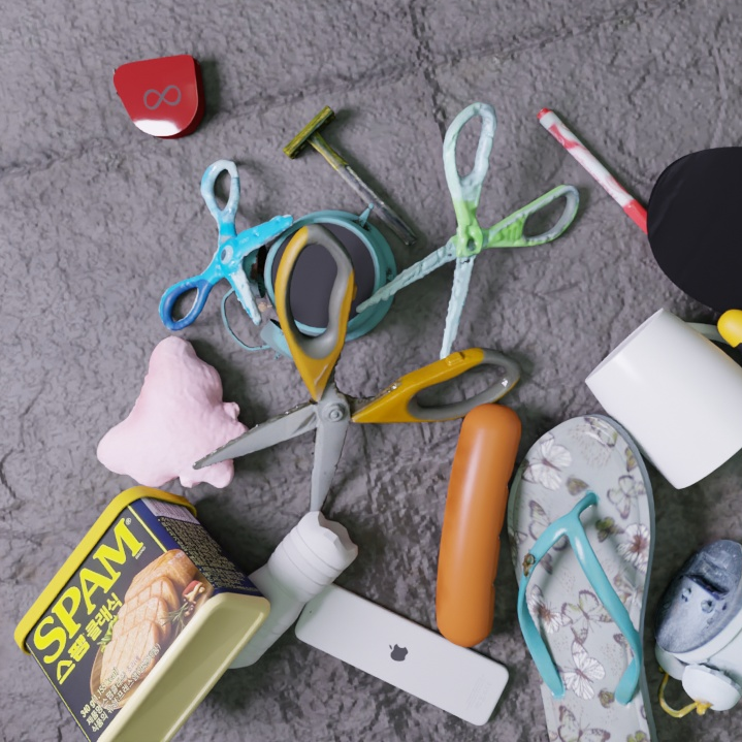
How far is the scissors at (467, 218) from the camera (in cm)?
60.0
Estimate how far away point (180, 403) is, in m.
0.608
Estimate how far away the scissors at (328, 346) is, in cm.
59.7
